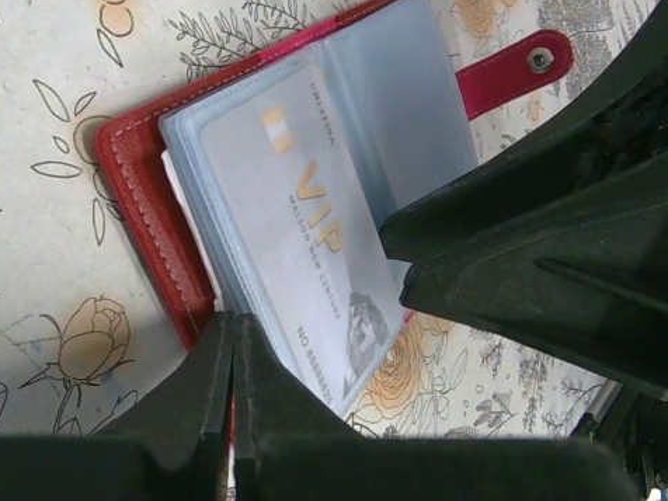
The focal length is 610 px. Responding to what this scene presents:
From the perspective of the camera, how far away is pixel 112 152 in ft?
0.412

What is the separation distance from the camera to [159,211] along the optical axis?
13.4cm

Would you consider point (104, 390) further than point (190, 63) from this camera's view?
No

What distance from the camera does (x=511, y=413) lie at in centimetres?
29.0

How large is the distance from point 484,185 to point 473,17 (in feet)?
0.399

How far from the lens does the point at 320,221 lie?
169 millimetres

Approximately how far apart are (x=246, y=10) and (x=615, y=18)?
38.6cm

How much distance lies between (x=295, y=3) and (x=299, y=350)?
0.344 ft

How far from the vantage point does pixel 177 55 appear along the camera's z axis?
0.146m

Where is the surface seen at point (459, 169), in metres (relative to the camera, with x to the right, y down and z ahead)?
(0.046, -0.031, 0.238)

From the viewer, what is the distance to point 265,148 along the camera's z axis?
0.497 ft

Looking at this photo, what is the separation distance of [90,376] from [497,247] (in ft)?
0.349

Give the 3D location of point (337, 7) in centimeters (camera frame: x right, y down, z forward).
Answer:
(0.1, -8.0, 20.1)

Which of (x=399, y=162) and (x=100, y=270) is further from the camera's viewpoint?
(x=399, y=162)

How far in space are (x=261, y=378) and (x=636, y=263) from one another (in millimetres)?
119

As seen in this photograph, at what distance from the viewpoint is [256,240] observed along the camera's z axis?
146 mm

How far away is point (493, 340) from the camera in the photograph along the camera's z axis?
27.9 cm

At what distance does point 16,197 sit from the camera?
0.368 ft

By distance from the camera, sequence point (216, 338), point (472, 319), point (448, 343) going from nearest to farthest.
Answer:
point (216, 338)
point (472, 319)
point (448, 343)

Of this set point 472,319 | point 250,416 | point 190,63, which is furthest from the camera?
point 472,319

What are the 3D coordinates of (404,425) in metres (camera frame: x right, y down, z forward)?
(0.024, 0.062, 0.220)

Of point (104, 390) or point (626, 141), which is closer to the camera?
point (104, 390)

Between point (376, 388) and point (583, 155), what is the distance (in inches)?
3.86
